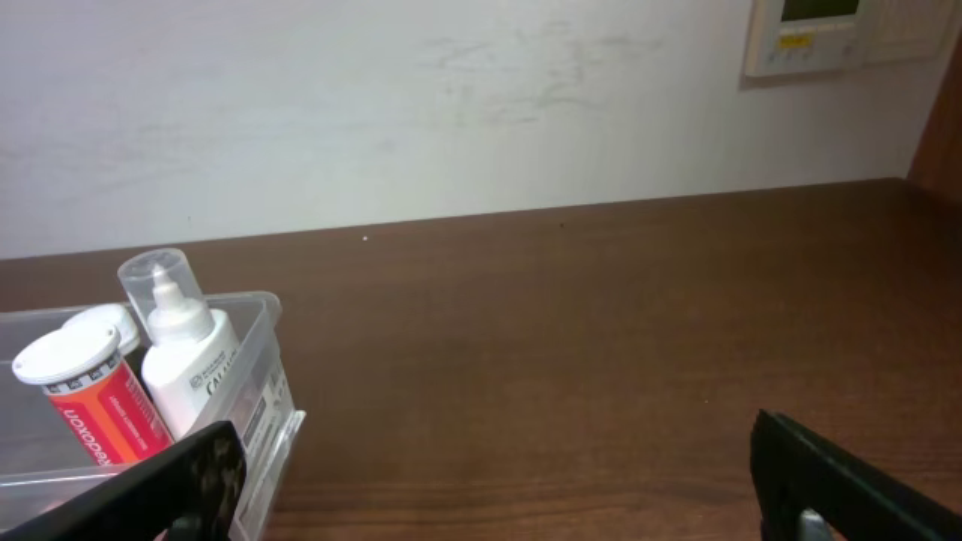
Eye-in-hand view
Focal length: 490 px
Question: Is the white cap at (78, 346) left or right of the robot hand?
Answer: left

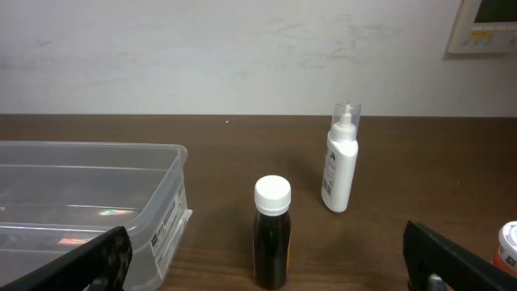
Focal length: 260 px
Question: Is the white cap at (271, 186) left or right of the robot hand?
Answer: right

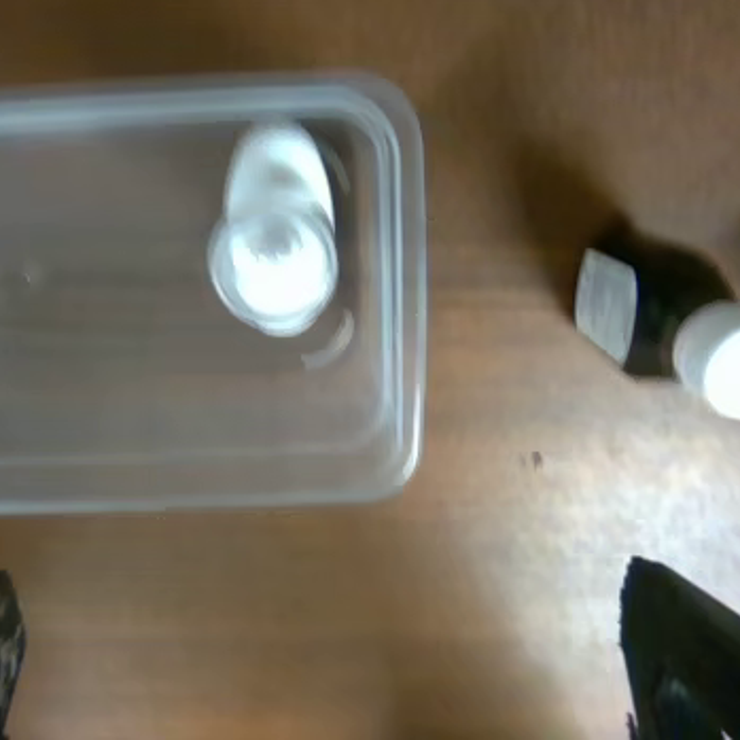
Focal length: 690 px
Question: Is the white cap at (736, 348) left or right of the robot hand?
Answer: right

